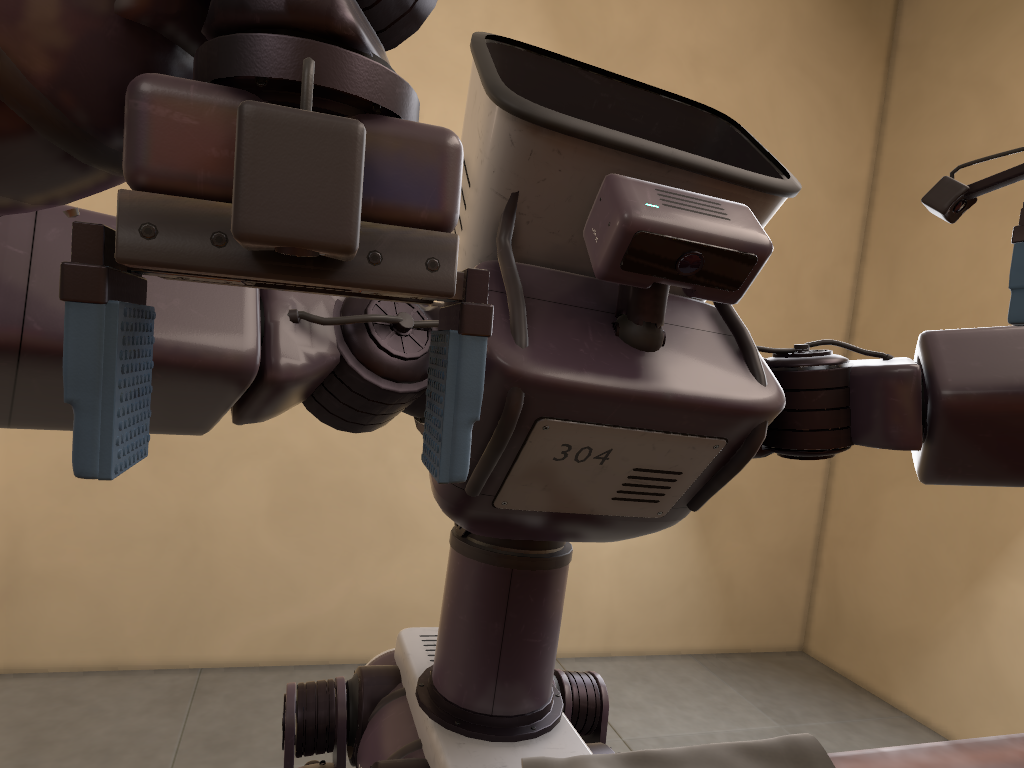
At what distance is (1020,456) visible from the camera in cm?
57.9

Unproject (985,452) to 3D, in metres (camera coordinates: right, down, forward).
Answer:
(0.458, 0.066, 0.587)

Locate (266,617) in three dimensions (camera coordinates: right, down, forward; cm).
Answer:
(-77.9, 74.1, 192.8)

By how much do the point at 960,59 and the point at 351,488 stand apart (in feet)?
9.15

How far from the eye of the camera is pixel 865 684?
93.92 inches

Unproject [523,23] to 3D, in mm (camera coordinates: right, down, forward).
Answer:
(40, -1240, 2089)

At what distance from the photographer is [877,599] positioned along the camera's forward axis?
238.4 centimetres

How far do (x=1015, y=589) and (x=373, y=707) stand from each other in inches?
83.75

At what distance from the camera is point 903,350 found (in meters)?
2.41

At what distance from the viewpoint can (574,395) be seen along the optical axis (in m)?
0.50

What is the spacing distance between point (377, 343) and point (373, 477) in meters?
1.62

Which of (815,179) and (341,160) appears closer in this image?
(341,160)

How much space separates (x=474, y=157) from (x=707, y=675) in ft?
7.58

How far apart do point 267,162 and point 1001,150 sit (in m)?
2.81

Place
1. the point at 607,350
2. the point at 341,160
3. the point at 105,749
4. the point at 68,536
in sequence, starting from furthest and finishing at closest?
the point at 68,536, the point at 105,749, the point at 607,350, the point at 341,160

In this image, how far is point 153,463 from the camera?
179.6 centimetres

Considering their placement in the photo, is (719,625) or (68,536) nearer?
(68,536)

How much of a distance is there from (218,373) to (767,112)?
2.63 meters

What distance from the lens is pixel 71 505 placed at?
1734 millimetres

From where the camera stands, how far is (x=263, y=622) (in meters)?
1.93

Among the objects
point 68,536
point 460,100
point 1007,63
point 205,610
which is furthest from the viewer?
point 1007,63

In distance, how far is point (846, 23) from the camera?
8.374 ft

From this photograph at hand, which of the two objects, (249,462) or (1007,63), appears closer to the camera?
(249,462)
